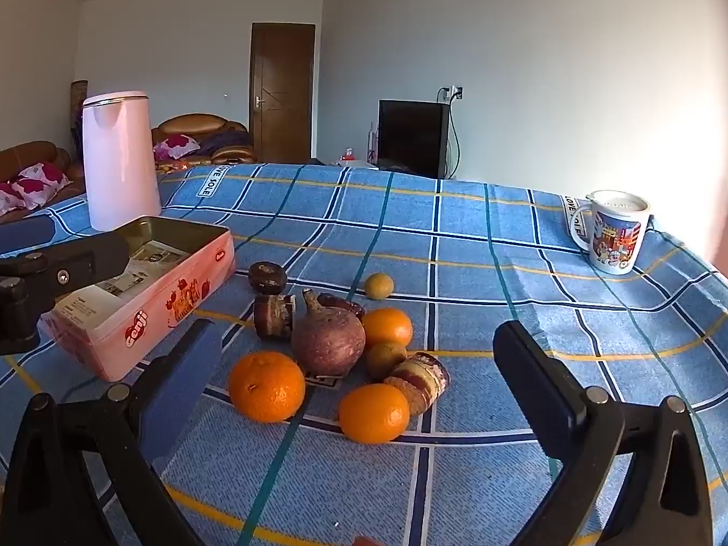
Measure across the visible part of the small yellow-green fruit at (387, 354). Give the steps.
Physical span ≈ 2.8 cm
Endpoints: (367, 372), (399, 344)
Span in the image = √((399 - 367)² + (372 - 344)²) = 43 px
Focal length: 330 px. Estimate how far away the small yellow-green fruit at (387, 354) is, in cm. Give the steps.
Depth = focal length · physical span / span in the image = 330 · 2.8 / 43 = 21.5 cm
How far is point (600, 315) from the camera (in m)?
0.267
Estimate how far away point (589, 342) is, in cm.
22.8
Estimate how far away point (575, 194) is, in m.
1.109
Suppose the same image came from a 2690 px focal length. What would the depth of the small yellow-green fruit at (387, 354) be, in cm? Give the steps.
Depth = focal length · physical span / span in the image = 2690 · 2.8 / 43 = 175.2 cm
